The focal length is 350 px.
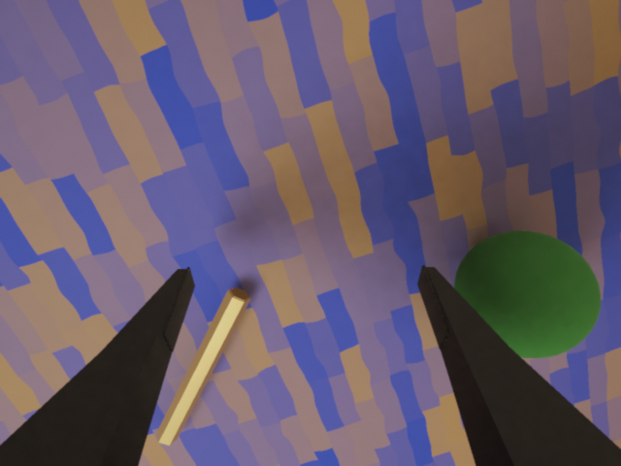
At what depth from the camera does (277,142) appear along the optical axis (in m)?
0.112

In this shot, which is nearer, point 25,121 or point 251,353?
point 25,121

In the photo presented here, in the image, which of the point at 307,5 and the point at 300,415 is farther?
the point at 300,415

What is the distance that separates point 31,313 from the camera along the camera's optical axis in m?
0.124

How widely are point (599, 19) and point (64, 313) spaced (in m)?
0.199

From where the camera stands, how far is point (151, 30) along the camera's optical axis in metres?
0.100

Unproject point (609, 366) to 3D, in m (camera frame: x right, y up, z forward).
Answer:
(0.130, -0.058, 0.154)

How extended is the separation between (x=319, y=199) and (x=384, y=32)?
53 mm

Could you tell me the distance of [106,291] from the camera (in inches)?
4.88

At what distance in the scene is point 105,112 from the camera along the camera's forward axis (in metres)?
0.105

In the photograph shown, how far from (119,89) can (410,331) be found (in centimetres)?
13.0

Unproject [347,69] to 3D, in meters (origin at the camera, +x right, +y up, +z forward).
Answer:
(0.011, 0.049, 0.107)

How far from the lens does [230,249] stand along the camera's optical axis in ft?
0.402

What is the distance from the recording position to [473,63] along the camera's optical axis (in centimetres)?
10.9

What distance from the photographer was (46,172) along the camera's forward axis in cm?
11.0

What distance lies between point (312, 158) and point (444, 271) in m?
0.065

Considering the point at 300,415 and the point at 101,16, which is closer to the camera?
the point at 101,16
